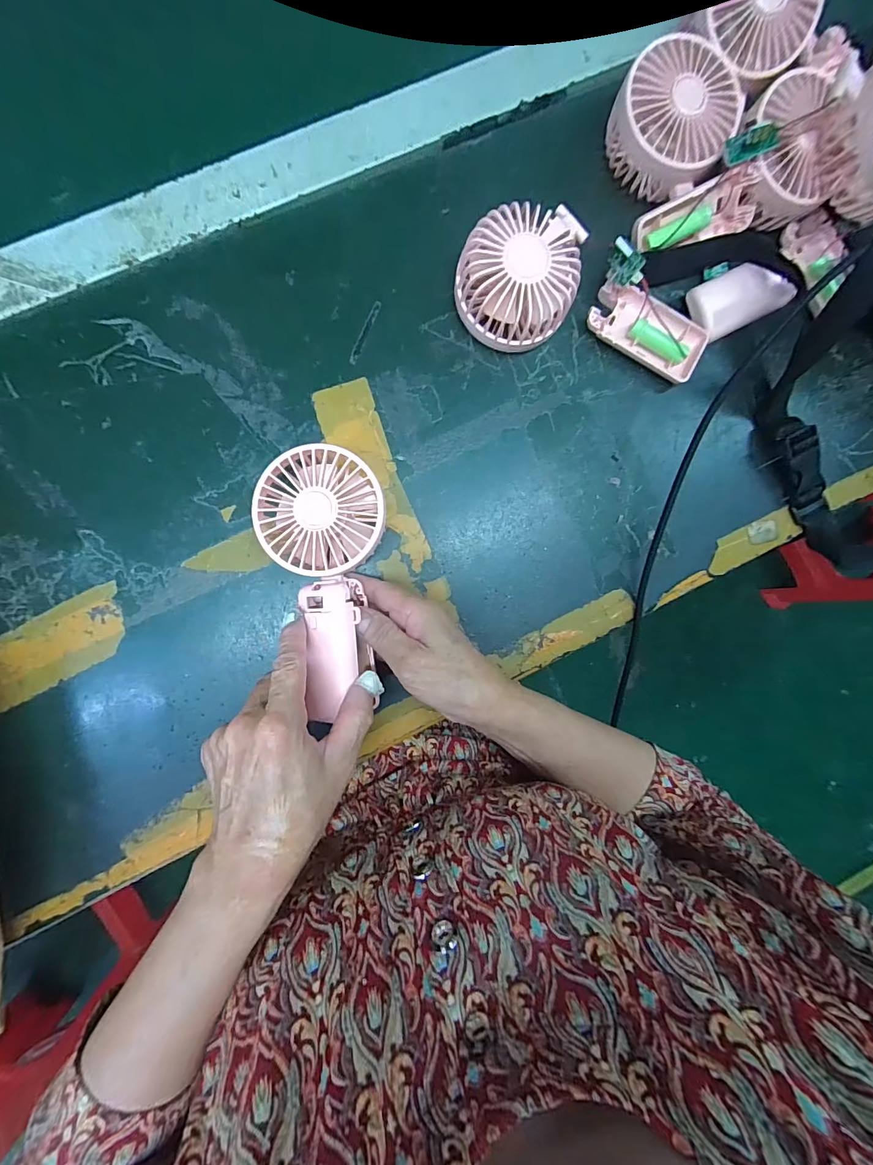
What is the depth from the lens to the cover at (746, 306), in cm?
33.5
